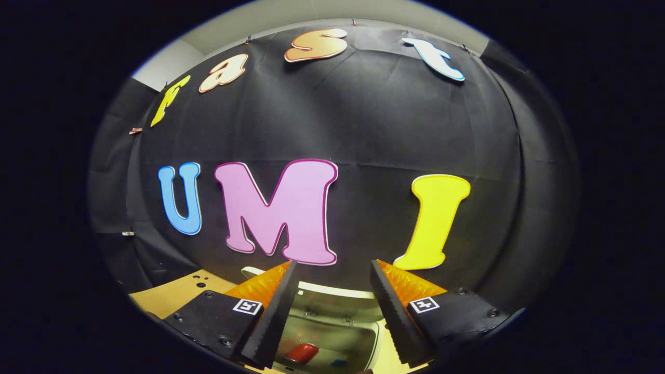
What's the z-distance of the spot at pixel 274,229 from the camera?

Approximately 390 mm.

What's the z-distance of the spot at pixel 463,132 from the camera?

Approximately 285 mm.

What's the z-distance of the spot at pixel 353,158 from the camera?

Approximately 338 mm.

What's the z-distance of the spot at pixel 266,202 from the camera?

Approximately 379 mm.

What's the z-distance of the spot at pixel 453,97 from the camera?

Approximately 276 mm.

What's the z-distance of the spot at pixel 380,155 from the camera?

Approximately 327 mm.

